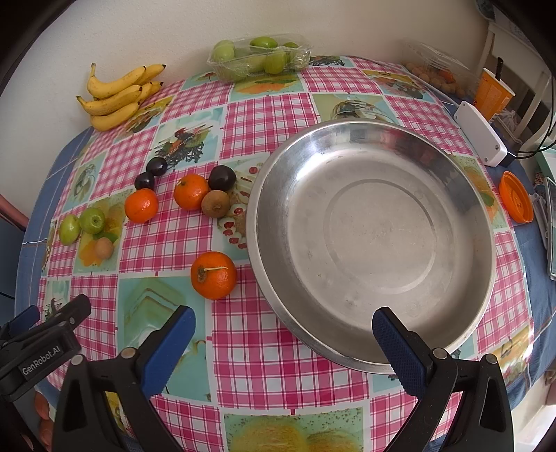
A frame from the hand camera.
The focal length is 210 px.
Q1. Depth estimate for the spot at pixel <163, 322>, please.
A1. Somewhere near 166 mm.

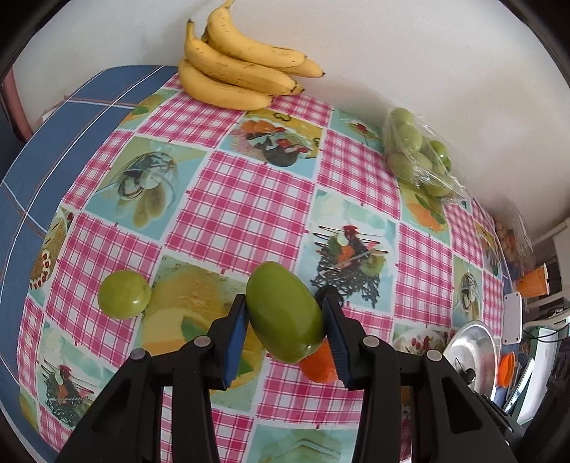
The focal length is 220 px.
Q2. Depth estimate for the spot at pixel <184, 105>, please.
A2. Somewhere near 251 mm.

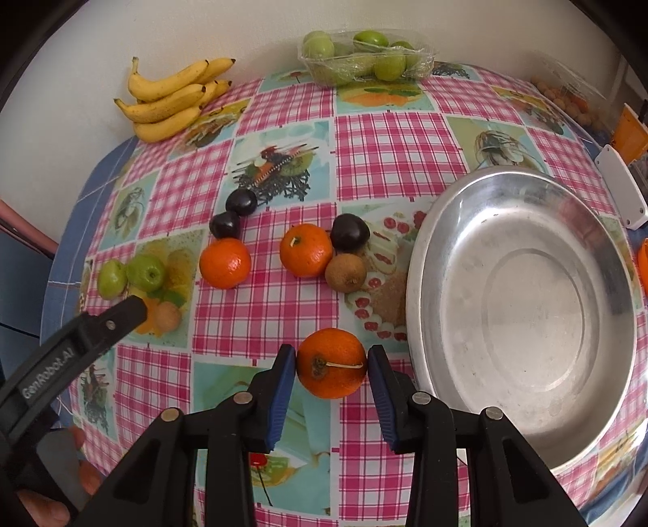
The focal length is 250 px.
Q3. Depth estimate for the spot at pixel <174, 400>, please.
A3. Somewhere near 169 mm.

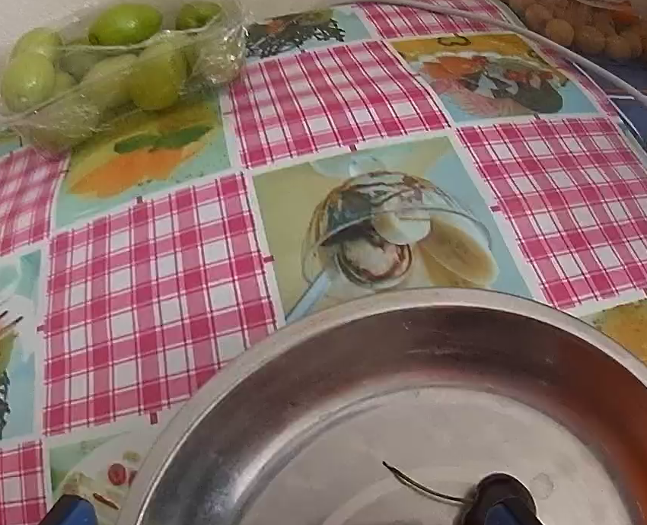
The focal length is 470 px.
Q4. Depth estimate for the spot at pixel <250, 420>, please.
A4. Somewhere near 162 mm.

